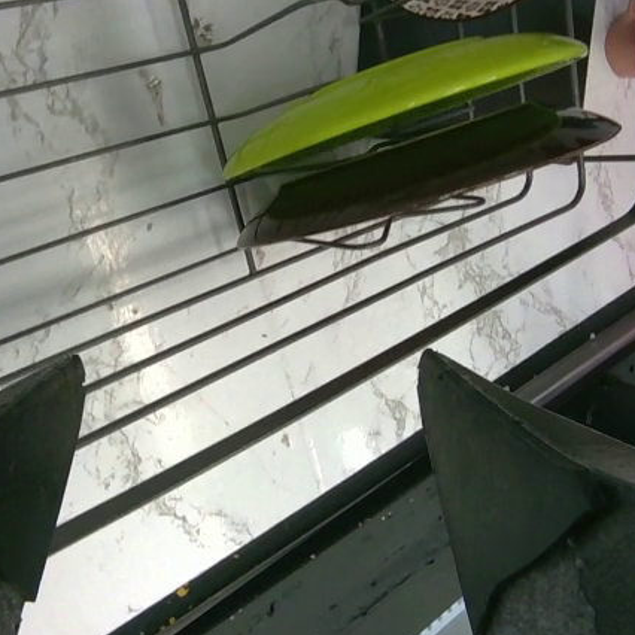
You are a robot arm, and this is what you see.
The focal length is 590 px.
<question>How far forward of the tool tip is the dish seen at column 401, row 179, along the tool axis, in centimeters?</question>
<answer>around 7.3 centimeters</answer>
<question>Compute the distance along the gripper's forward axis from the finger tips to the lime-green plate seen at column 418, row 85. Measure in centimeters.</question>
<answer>around 8.3 centimeters</answer>
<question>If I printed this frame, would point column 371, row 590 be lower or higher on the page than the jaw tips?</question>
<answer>lower</answer>
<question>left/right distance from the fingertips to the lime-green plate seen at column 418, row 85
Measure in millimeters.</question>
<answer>right 52 millimeters</answer>
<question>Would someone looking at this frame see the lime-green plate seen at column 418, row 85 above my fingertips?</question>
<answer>yes</answer>
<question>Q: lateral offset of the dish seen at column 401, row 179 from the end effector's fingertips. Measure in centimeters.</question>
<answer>right 5.0 centimeters</answer>
